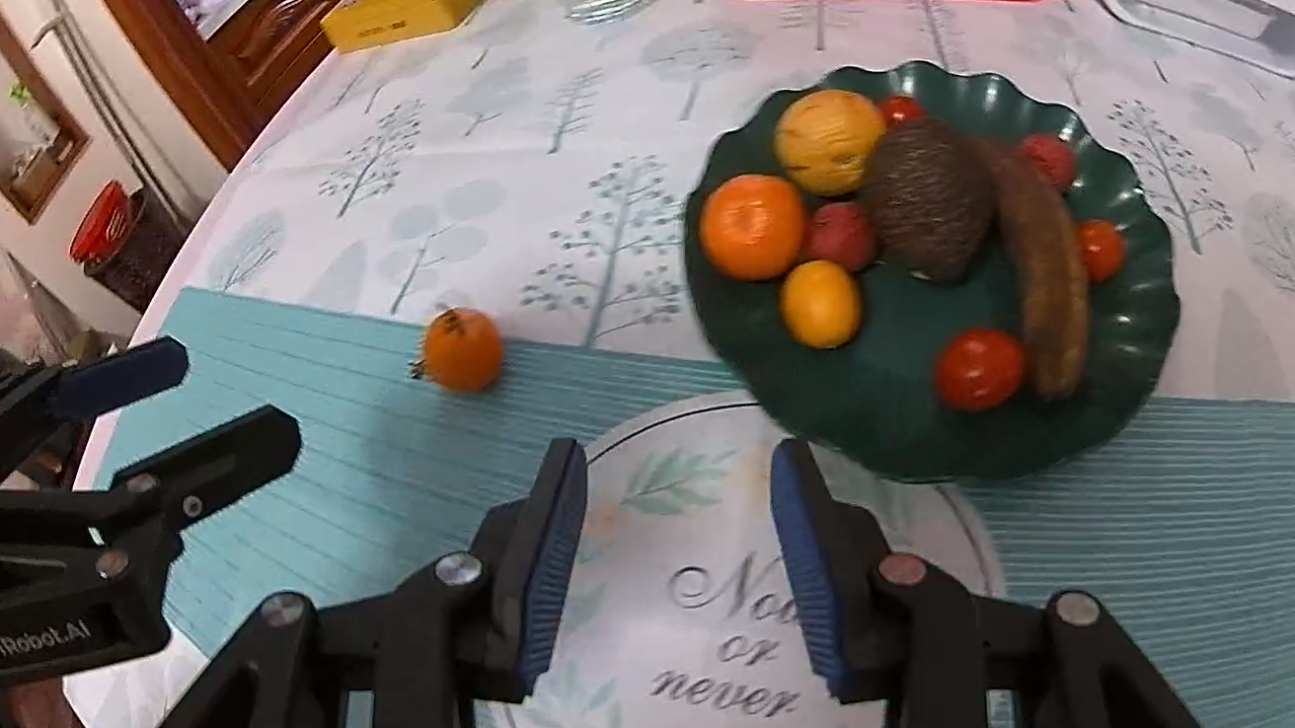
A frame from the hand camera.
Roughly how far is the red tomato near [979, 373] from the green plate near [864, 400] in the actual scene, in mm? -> approximately 47 millimetres
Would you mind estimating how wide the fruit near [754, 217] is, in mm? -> approximately 46 millimetres
